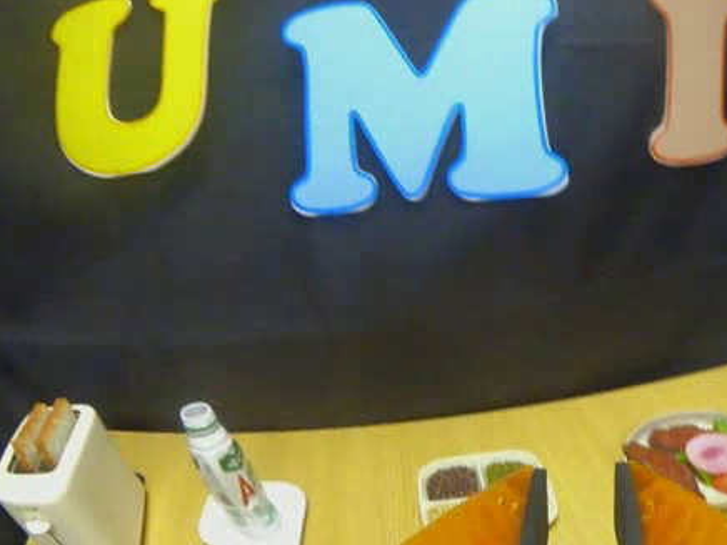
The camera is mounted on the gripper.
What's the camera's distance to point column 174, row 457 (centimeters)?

71.9 cm, roughly.

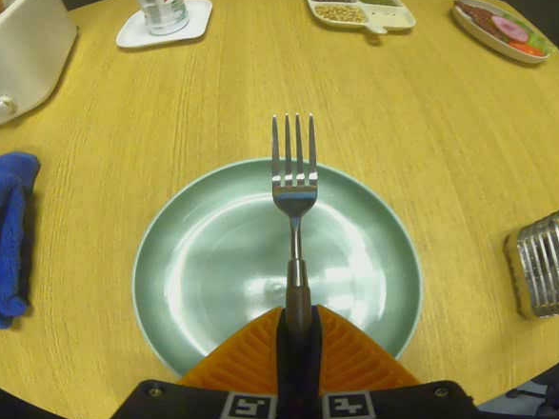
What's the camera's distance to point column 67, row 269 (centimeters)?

22.4 cm, roughly.

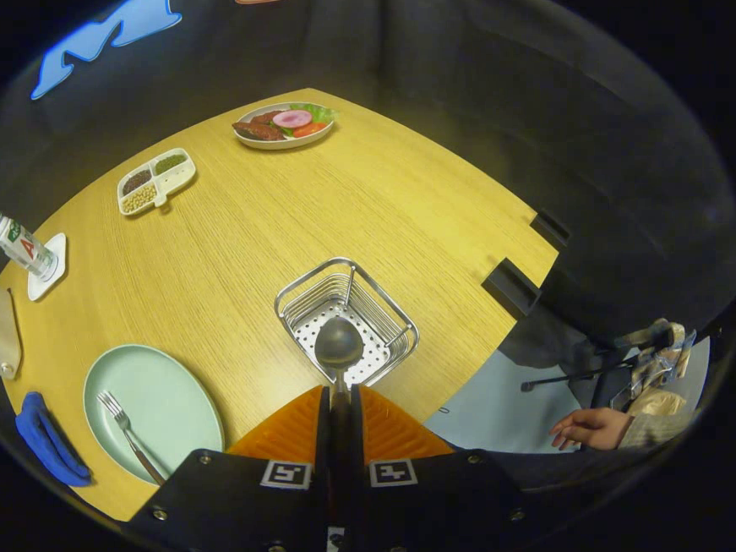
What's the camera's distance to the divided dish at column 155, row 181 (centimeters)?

35.8 cm, roughly.

